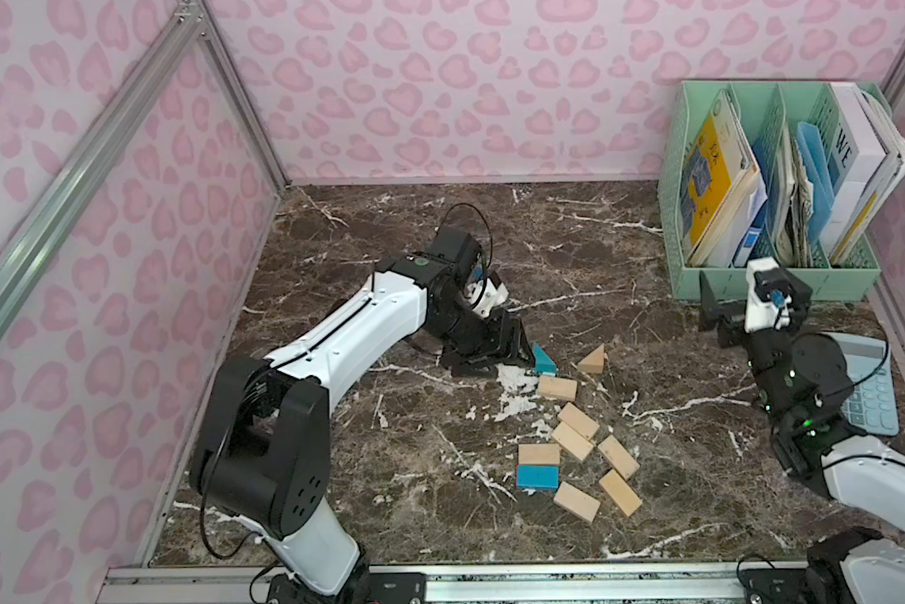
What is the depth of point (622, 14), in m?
1.01
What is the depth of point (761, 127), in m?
1.07
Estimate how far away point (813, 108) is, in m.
1.03
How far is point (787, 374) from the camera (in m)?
0.64
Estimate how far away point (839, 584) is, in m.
0.65
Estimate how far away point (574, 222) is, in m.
1.17
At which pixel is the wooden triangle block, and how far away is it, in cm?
(592, 364), 95.5 cm
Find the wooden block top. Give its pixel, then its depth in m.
(549, 387), 0.934 m
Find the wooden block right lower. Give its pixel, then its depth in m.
(612, 482), 0.839 m
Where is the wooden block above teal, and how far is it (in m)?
(529, 454), 0.865 m
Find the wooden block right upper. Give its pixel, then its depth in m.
(614, 450), 0.869 m
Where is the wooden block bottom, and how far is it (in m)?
(576, 501), 0.827 m
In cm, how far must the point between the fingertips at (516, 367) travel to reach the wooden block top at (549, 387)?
11.2
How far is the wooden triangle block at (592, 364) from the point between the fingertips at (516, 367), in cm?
16.2
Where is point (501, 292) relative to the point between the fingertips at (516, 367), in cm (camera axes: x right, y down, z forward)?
-2.1, -10.7, 1.0
